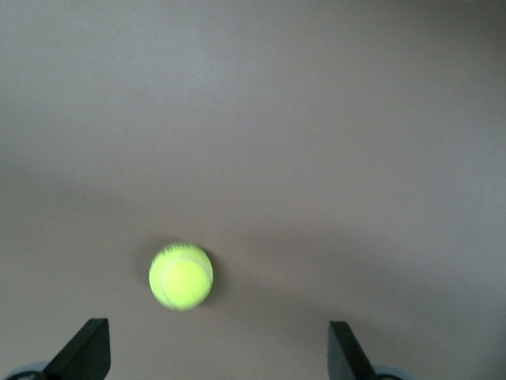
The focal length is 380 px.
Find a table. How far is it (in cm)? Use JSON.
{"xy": [323, 103], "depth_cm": 40.9}
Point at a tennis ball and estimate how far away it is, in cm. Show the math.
Pixel: (181, 276)
Edge pixels: (180, 244), (180, 310)
Apparent size = 310 - 244 = 66 px
True size ≈ 7.0 cm
Depth = focal length × true size / apparent size = 380 × 7.0 / 66 = 40.3 cm
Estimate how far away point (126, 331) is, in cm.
45.6
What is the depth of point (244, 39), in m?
0.41
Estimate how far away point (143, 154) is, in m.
0.43
